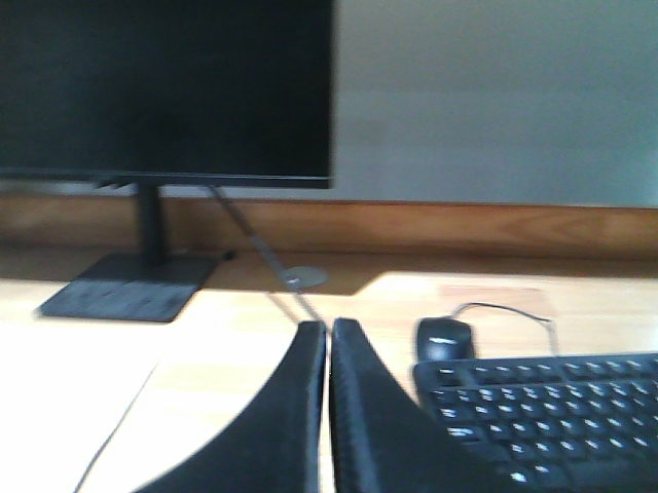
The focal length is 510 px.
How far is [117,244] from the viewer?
2.628 ft

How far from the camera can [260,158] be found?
594 millimetres

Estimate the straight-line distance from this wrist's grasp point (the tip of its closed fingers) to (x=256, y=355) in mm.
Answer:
402

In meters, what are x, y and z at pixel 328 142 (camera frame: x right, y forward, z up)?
(0.002, 0.579, 0.100)

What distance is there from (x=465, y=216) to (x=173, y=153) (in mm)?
414

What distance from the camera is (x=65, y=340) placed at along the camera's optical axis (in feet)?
1.778

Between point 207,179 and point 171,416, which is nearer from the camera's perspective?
point 171,416

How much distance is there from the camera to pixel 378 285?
0.654 m

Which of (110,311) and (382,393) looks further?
(110,311)

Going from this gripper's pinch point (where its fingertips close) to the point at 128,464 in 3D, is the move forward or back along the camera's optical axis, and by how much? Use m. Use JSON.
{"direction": "forward", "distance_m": 0.256}

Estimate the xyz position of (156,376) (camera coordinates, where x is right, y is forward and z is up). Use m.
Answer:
(-0.159, 0.477, -0.137)

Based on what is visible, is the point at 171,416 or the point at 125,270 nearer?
the point at 171,416

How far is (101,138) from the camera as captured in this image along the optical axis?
0.606m

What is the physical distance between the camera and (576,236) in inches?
28.66

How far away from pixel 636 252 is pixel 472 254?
0.739 ft

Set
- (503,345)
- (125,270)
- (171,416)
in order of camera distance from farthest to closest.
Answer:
(125,270) → (503,345) → (171,416)

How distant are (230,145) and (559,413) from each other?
42.7 cm

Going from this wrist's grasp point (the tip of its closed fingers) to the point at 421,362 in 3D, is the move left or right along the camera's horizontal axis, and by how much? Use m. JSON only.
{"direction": "right", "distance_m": 0.083}

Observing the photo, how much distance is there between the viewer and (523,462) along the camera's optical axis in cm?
34.9

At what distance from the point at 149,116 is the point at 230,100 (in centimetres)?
9.9

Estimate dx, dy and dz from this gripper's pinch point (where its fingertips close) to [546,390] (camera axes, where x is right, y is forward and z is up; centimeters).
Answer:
(17.6, 28.8, -9.9)

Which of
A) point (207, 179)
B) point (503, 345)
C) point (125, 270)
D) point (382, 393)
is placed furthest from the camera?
point (125, 270)

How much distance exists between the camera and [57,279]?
692mm

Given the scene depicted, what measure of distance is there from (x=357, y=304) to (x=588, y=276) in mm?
305

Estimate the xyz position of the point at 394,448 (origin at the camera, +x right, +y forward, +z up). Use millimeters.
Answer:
(9, 68, -29)

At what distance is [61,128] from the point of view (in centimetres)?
60.7

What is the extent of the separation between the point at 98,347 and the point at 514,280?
49.4 centimetres
